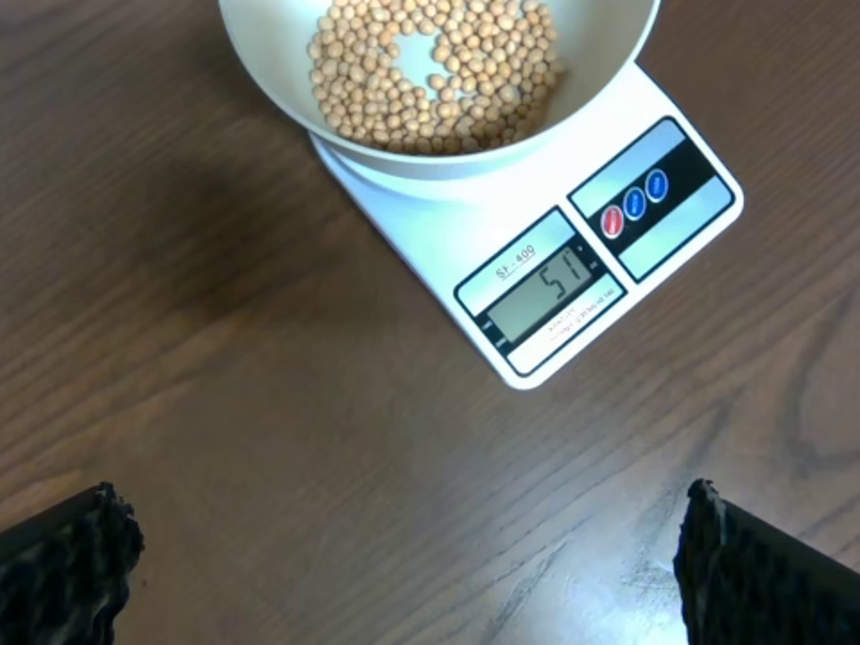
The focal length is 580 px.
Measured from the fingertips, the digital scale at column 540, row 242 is 21.4 centimeters away.
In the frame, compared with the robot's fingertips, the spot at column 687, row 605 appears lower.
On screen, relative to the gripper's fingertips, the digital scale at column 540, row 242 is higher.
